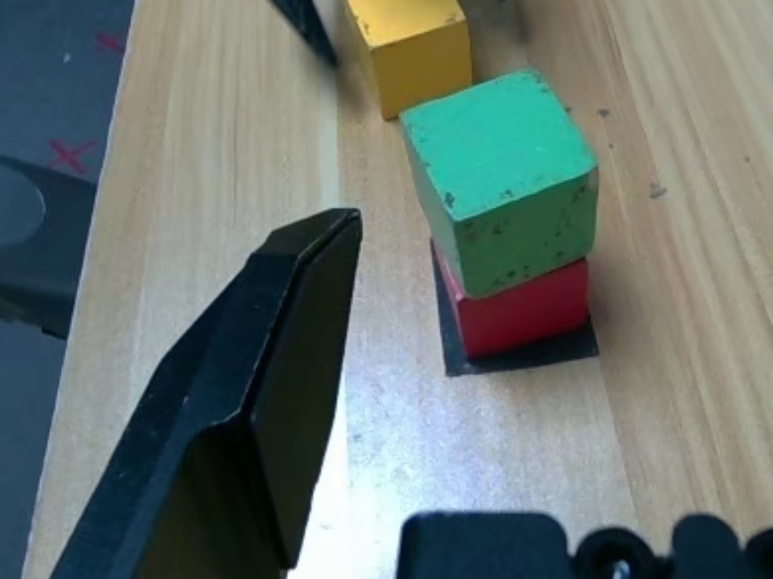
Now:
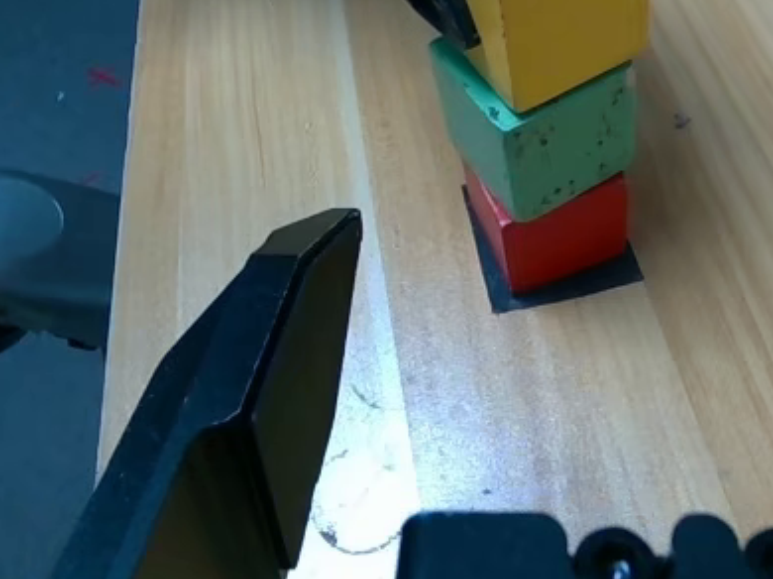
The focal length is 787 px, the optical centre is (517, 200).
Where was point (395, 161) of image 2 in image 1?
[367, 205]
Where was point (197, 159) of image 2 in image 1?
[171, 183]
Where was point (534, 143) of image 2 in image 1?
[487, 232]
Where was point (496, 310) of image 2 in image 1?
[449, 373]
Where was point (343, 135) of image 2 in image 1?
[319, 173]
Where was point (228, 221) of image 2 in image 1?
[196, 252]
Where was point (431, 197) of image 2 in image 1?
[398, 246]
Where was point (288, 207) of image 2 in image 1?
[256, 243]
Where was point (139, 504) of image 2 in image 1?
on the gripper
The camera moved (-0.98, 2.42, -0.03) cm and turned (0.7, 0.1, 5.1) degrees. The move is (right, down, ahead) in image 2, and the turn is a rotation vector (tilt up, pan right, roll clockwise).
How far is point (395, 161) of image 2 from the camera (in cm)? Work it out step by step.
Same point in image 1: (367, 205)
Lens distortion: small
Without the rotation = (367, 205) rotated by (-0.7, -0.1, -5.1) degrees = (367, 228)
Shift in y = 228 - 161 = 67 px
Pixels from centre = 228 - 200 = 28 px
Depth = (focal length · move down - pixels from centre · move ahead) / shift = (787 · 2.42 - 28 · (-0.03)) / 67 = (1904.54 - (-0.84)) / 67 = 1905.38 / 67 = 28.4 cm
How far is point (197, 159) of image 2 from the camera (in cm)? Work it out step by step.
Same point in image 1: (171, 183)
Lens distortion: small
Without the rotation = (171, 183) rotated by (-0.7, -0.1, -5.1) degrees = (170, 224)
Shift in y = 224 - 159 = 65 px
Pixels from centre = 224 - 200 = 24 px
Depth = (focal length · move down - pixels from centre · move ahead) / shift = (787 · 2.42 - 24 · (-0.03)) / 65 = (1904.54 - (-0.72)) / 65 = 1905.26 / 65 = 29.3 cm
